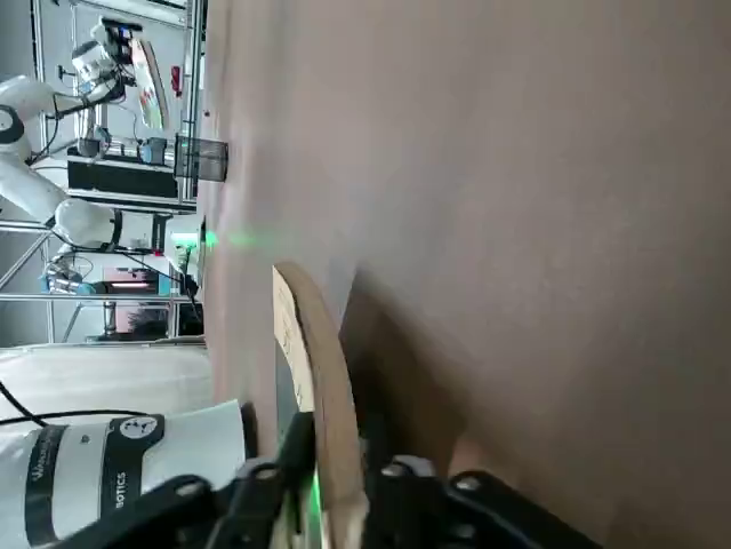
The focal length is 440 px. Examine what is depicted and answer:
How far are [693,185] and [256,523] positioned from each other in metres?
0.106

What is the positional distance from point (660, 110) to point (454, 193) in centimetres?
7.4

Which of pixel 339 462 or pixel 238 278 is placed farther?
pixel 238 278

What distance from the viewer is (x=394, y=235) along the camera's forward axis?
0.659ft

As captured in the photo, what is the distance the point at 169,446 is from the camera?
47.0 cm

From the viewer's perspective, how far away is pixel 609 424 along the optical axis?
0.099 meters

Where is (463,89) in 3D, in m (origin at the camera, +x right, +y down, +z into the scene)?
(0.034, -0.066, 0.156)

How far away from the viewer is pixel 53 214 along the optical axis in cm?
123.0

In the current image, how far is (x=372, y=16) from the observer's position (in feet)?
0.766

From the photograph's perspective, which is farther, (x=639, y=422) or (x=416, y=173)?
(x=416, y=173)

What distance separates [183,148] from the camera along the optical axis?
2.780ft

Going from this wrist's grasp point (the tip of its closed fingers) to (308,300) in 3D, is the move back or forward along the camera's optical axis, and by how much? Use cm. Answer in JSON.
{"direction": "forward", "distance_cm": 2.8}

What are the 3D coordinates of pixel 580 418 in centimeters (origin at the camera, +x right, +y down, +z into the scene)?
(5.2, 3.4, 10.6)

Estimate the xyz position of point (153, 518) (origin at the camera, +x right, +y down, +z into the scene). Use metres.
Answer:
(-0.045, 0.051, 0.092)

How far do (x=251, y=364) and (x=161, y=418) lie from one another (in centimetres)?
11.5

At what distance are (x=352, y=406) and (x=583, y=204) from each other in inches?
3.53

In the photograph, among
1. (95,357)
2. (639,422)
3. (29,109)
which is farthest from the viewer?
(95,357)

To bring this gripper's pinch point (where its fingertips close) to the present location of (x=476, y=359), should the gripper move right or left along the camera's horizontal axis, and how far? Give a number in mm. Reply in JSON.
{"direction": "right", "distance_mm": 44}

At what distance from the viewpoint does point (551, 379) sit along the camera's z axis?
11.5cm

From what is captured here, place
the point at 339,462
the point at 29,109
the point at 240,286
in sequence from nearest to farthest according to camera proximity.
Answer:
the point at 339,462, the point at 240,286, the point at 29,109

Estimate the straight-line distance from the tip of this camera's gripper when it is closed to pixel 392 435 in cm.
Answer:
4.6

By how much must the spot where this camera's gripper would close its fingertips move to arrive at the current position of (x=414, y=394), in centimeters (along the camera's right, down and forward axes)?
(2.8, -0.7, 2.4)

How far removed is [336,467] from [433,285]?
75 millimetres

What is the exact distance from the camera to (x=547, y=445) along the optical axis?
115mm

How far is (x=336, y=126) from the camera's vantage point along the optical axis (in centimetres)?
28.1

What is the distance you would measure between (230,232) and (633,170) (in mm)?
741

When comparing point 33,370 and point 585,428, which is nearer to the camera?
point 585,428
